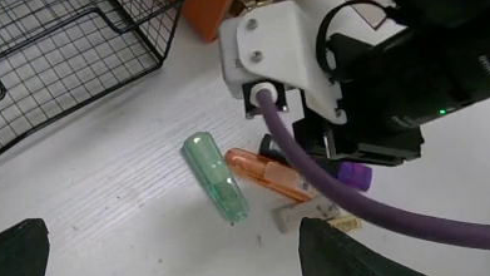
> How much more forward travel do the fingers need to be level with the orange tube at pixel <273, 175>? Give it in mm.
Approximately 191 mm.
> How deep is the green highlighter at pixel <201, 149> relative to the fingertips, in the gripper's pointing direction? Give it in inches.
8.0 in.
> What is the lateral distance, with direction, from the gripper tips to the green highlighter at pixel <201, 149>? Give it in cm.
Should be 1.7 cm to the right.
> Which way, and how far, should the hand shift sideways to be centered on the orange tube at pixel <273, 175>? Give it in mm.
81 mm to the right, more or less.
